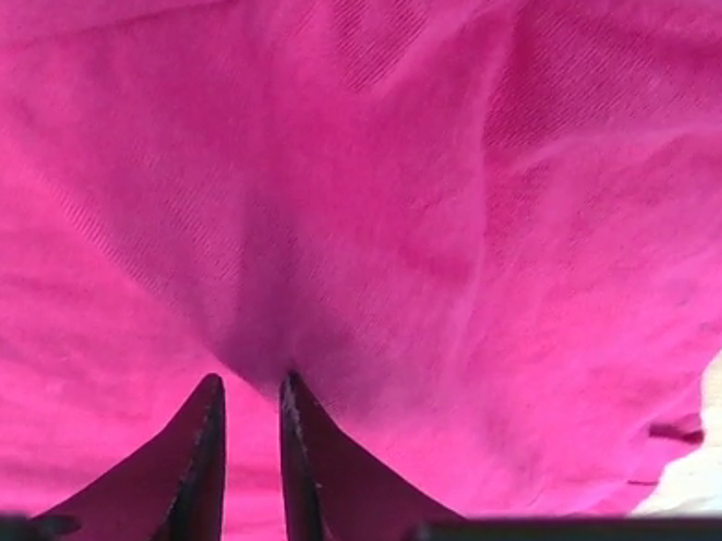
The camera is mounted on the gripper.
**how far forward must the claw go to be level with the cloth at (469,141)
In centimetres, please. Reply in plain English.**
Measured along the approach axis, the fingertips are short of the cloth at (469,141) by 1.9cm.

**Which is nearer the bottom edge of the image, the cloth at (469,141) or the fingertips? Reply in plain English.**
The fingertips are closer to the bottom edge than the cloth at (469,141).

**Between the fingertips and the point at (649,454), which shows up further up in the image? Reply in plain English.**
In the image, the fingertips appear further up.

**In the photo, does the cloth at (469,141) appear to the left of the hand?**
no

